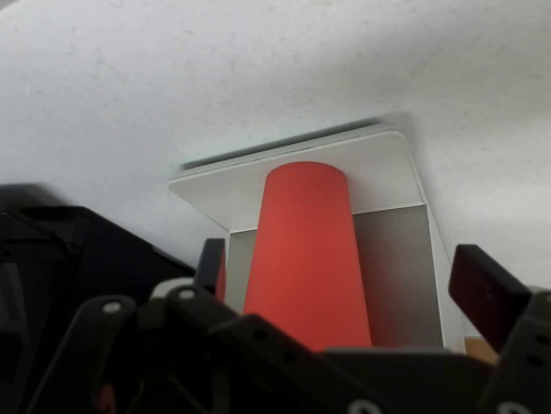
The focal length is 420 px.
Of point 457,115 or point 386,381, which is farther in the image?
point 457,115

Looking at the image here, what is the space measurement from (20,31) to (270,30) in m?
0.14

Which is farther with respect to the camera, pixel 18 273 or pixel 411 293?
pixel 18 273

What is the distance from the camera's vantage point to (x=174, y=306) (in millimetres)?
109

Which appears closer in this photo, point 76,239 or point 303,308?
point 303,308

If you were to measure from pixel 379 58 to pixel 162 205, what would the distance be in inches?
9.86

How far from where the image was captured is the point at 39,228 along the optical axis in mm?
376

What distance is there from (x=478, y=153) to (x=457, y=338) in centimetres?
13.2

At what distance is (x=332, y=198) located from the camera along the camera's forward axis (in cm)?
27.4

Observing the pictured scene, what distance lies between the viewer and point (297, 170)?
0.28 meters

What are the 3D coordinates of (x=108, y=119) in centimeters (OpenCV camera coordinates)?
(-11.6, -6.1, 29.0)

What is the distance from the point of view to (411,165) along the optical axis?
28.4 cm

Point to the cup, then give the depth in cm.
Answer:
(306, 247), 25.1 cm

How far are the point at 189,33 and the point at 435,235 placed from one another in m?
0.24

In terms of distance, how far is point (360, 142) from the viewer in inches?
10.31

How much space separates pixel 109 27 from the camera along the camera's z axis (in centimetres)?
22.2

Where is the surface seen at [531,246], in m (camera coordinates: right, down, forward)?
(0.260, 0.040, 0.438)

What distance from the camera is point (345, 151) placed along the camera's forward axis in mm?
271
